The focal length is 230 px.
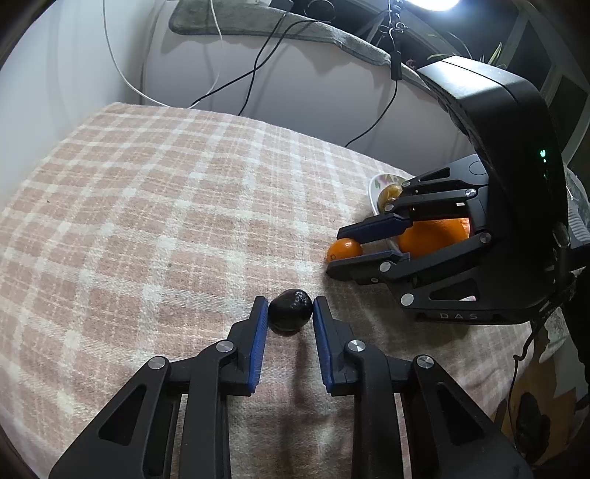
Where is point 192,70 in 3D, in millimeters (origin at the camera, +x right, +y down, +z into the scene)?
(-193, -343, 316)

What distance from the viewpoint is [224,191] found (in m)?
0.18

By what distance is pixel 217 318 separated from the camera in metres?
0.12

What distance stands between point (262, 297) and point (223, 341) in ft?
0.14

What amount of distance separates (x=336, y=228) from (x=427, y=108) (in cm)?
46.6

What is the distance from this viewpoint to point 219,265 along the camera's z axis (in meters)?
0.14

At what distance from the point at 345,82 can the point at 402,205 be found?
1.233 feet

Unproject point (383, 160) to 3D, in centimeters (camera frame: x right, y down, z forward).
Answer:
(24.1, -21.9, 52.8)

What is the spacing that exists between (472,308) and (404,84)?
1.642 ft

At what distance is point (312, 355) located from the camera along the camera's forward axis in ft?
0.40

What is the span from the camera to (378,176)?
0.747 ft

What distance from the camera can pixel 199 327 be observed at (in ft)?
0.36

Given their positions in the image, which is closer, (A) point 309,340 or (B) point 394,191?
(A) point 309,340

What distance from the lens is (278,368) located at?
0.11m

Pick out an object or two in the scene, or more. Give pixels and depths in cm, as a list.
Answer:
- black fruit [290, 308]: 11.4 cm
- checked tablecloth [155, 206]: 14.7 cm

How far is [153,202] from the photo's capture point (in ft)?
0.49

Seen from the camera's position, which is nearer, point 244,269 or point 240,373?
point 240,373

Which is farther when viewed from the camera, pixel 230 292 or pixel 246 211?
pixel 246 211
